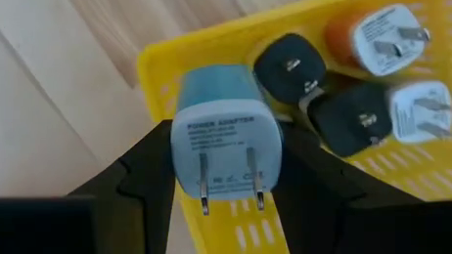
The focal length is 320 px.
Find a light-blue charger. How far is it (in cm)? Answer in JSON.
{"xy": [225, 135], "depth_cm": 8.5}
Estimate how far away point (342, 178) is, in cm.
6.7
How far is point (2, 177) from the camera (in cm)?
20.2
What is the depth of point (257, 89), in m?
0.10
